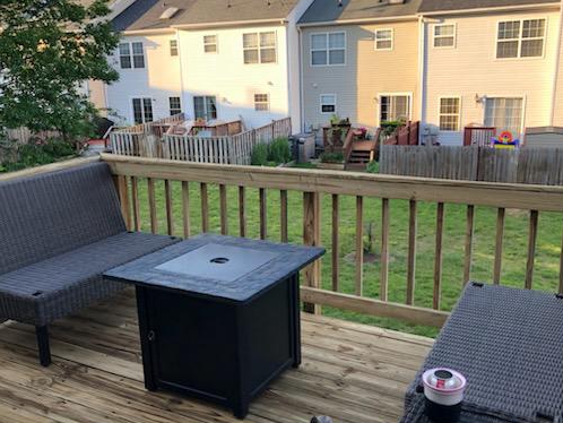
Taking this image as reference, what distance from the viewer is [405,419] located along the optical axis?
5.39 feet

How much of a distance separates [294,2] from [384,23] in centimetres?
294

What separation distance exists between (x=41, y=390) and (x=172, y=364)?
70 centimetres

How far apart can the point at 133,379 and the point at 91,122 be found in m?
7.55

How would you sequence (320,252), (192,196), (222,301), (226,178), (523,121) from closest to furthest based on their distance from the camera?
(222,301)
(320,252)
(226,178)
(192,196)
(523,121)

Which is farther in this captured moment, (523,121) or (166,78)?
(166,78)

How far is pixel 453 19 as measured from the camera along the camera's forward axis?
54.3ft

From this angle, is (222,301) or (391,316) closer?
(222,301)

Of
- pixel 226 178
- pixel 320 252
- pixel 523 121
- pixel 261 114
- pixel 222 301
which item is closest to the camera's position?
pixel 222 301

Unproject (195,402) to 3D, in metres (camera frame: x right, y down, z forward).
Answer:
(-0.41, 0.89, 2.74)

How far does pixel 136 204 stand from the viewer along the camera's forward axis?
411cm

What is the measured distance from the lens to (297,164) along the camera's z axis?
653 inches

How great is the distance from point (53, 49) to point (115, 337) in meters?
6.83

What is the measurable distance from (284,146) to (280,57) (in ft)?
13.1

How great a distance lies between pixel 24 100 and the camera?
8697 mm

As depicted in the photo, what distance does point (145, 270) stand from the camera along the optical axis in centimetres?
269

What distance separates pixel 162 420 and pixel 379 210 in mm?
8358

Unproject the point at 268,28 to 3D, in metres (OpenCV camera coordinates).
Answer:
(-0.41, -5.74, 18.88)

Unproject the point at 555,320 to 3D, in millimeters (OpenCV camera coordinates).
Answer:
(1123, 447, 2432)

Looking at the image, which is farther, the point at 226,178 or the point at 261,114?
the point at 261,114

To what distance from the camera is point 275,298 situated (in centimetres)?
276

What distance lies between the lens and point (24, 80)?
8842 mm

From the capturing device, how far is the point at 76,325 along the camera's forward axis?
11.9 feet
